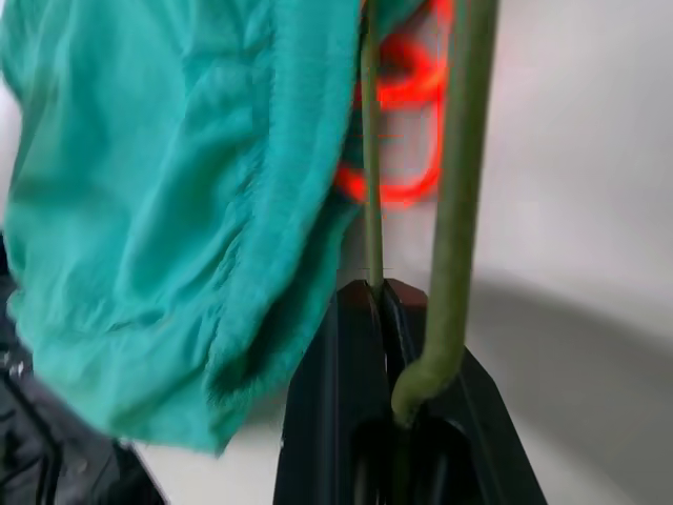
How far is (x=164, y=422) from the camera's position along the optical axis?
141mm

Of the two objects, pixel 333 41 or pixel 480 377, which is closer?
pixel 480 377

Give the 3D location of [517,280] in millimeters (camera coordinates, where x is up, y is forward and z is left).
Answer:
(-6, 95, -42)

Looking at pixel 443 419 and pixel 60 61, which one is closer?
pixel 443 419

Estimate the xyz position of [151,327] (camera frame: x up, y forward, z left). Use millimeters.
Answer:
(-27, 147, 65)

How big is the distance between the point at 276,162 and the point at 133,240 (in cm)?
7.7

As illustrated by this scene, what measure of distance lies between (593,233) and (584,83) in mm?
32

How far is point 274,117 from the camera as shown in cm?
10.9

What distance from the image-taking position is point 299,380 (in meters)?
0.065

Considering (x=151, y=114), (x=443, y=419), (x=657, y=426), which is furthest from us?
(x=151, y=114)

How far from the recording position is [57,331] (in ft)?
0.627

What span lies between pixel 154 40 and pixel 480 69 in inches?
5.84

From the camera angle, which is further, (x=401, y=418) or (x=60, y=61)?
(x=60, y=61)

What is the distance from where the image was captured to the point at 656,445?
3.22 inches

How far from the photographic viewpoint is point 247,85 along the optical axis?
11.5 cm

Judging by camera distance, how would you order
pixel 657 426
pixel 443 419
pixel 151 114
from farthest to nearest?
pixel 151 114
pixel 657 426
pixel 443 419

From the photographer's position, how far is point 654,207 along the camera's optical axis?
0.268 feet

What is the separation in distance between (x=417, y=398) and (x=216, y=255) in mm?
90

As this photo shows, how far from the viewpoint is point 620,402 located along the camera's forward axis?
0.277 ft

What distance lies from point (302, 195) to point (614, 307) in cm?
7.4

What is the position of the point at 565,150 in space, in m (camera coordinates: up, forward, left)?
(0.022, 0.090, -0.051)

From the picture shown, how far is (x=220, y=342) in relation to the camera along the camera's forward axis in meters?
0.115
